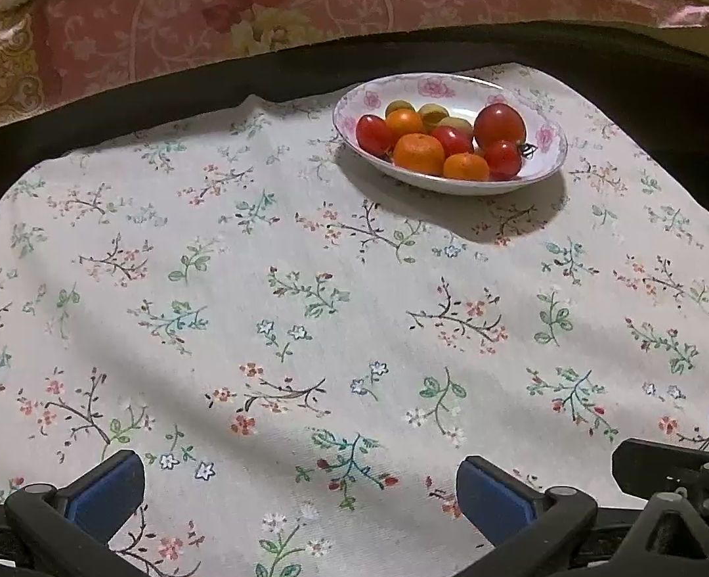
Could you tell me how far apart the spot at pixel (156,0) and the spot at pixel (614,369) really are, in metres? Return JSON. -> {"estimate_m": 0.456}
How far does the spot at pixel (156,0) lie from the point of view of this shot, in metres? Return JSON. -> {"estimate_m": 0.364}
Could you work out the distance between the spot at pixel (273,568) and the spot at pixel (317,70), in metres? Return JSON. -> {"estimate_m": 0.426}
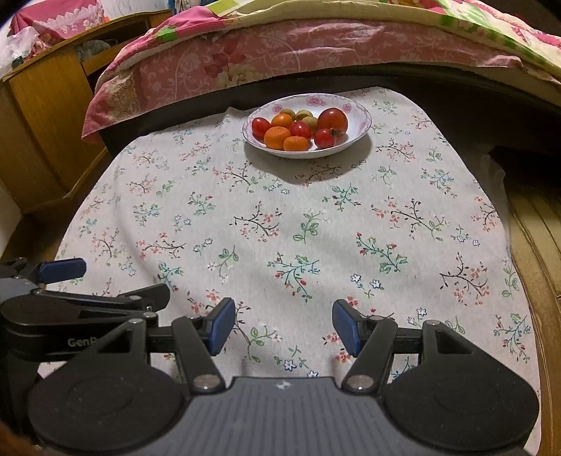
Could you tell me how far apart the spot at pixel (366,345) and the spot at pixel (121,333) really are, in metres? Return JSON. -> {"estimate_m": 0.081}
How far does the spot at pixel (234,210) lie from the point of view of this shot, in metres? Return JSON. -> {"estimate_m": 0.297}
Could you work out the distance between the spot at pixel (140,206) and the spot at pixel (249,92), in metres? Return JSON. -> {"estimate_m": 0.291}
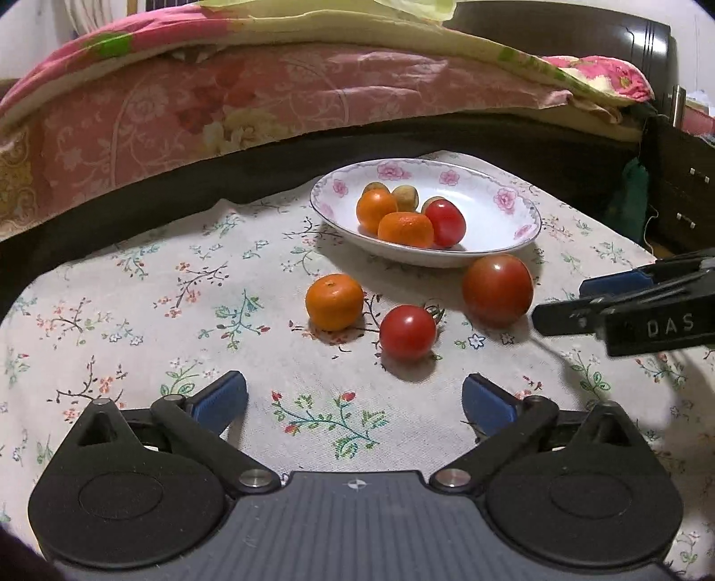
Could you tell me how far apart the spot at pixel (541,187) and the spot at pixel (180,431) really are, in metres? Return JSON. -> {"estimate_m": 0.748}
How far does the spot at pixel (243,56) lie from the point of view of this shot, in metres? Return JSON. -> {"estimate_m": 0.250}
Could you work out the distance between the spot at pixel (306,60) and the spot at pixel (446,290), in metres? Return JSON. -> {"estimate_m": 0.278}
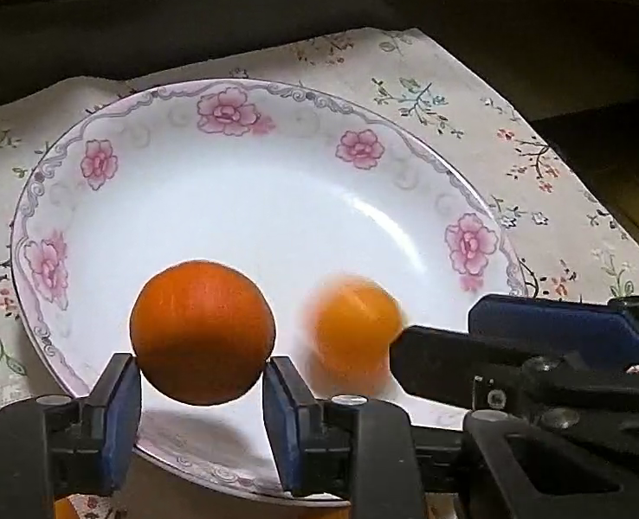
Could you tell me how far apart the spot at pixel (187,137) and the spot at pixel (558,41) really are, in metres? Return JSON. -> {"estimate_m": 0.432}
How far does the spot at pixel (470,21) lie from the point of view of this shot, in metres? Return JSON. -> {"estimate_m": 0.446}
Could you work out the distance between the spot at pixel (470,21) and the spot at pixel (306,199), in metres? Return JSON. -> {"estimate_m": 0.259}
